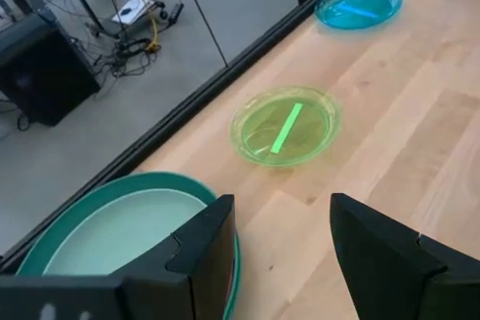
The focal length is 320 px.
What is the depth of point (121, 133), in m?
1.977
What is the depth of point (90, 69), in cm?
228.9
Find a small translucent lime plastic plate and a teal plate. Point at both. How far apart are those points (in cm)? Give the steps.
Small translucent lime plastic plate: pixel (285, 123), depth ≈ 46.8 cm
Teal plate: pixel (115, 216), depth ≈ 39.3 cm
Offset in the image plane ≈ 25.0 cm
Depth offset = 46.8 - 39.3 = 7.5 cm
Distance = √(offset in the image plane² + depth offset²) = √(25.0² + 7.5²) = 26.1 cm
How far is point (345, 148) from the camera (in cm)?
41.2
